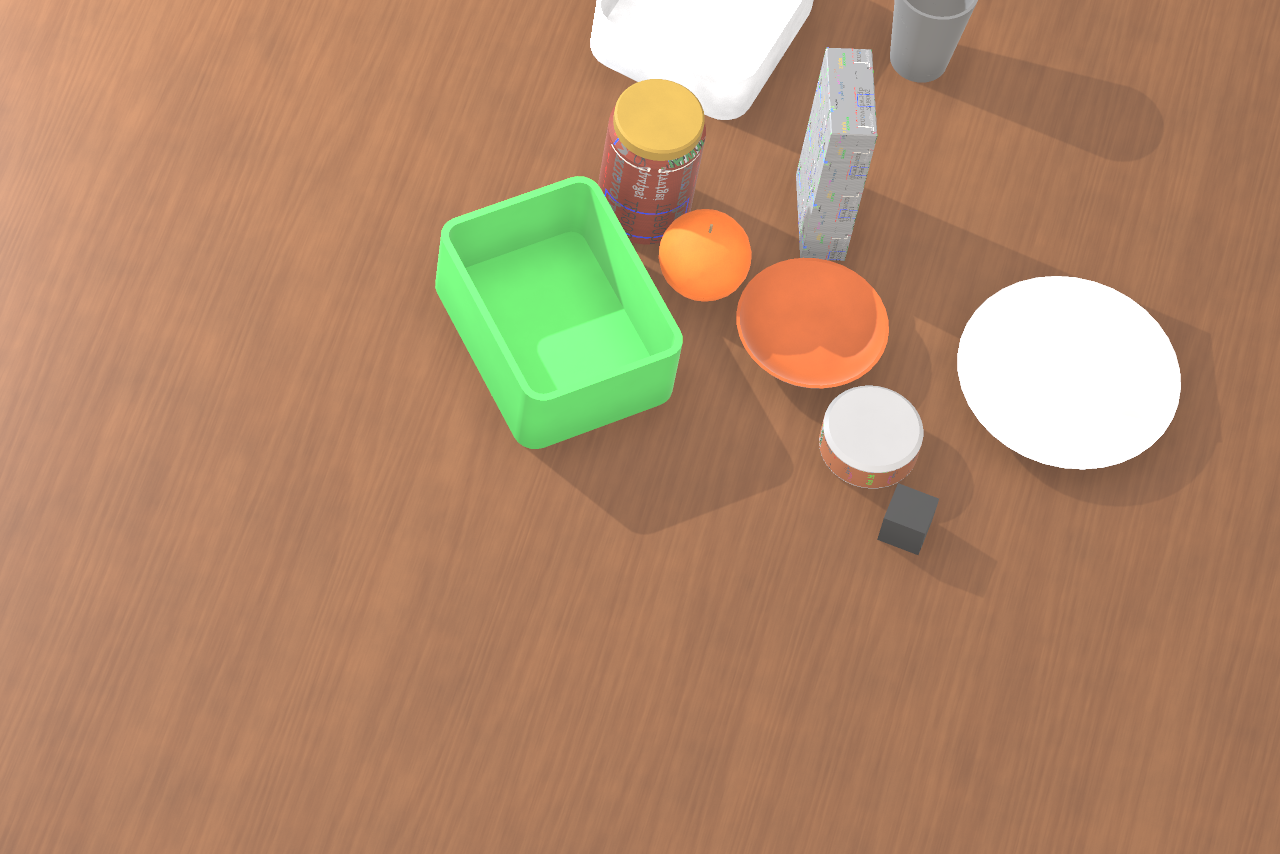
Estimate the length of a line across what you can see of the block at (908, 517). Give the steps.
Physical size ≈ 5.0 cm
Edges: (897, 547), (918, 491)
Size in the image = √((918 − 897)² + (547 − 491)²) = 60 px
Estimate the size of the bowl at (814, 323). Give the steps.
Physical size ≈ 13.0 cm
Edges: (737, 323), (888, 323)
Size in the image = 888 − 737 = 151 px
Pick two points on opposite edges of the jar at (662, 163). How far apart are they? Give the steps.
Physical size ≈ 8.2 cm
Edges: (603, 152), (698, 171)
Size in the image = √((698 − 603)² + (171 − 152)²) = 97 px
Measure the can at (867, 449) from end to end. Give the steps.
Physical size ≈ 8.9 cm
Edges: (858, 486), (883, 387)
Size in the image = √((883 − 858)² + (486 − 387)²) = 102 px
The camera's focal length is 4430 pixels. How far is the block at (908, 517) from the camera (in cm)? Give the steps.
Distance = focal length × physical size ÷ size in the image = 4430 × 5.0 ÷ 60 = 369.2 cm
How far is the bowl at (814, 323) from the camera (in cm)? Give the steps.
Distance = focal length × physical size ÷ size in the image = 4430 × 13.0 ÷ 151 = 381.4 cm
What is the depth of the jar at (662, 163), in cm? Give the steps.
Distance = focal length × physical size ÷ size in the image = 4430 × 8.2 ÷ 97 = 374.5 cm
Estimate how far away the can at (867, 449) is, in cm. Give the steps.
Distance = focal length × physical size ÷ size in the image = 4430 × 8.9 ÷ 102 = 386.5 cm
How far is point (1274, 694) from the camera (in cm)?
366.6
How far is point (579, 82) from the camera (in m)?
3.911
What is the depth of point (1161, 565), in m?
3.719
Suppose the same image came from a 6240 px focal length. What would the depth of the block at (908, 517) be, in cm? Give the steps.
Distance = focal length × physical size ÷ size in the image = 6240 × 5.0 ÷ 60 = 520.0 cm
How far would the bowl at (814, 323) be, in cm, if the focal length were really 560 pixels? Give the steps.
Distance = focal length × physical size ÷ size in the image = 560 × 13.0 ÷ 151 = 48.2 cm
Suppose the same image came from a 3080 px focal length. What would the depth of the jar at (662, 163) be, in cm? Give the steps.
Distance = focal length × physical size ÷ size in the image = 3080 × 8.2 ÷ 97 = 260.4 cm
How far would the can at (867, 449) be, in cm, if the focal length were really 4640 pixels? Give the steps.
Distance = focal length × physical size ÷ size in the image = 4640 × 8.9 ÷ 102 = 404.9 cm
